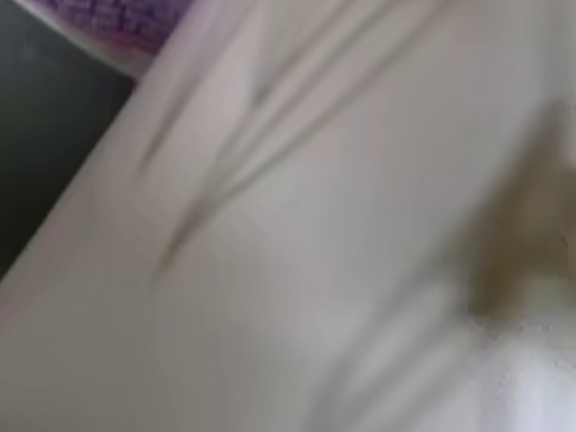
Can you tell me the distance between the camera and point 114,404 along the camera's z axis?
0.231 ft

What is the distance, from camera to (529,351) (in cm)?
6.6

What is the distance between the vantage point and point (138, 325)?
70mm

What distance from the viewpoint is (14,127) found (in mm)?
122
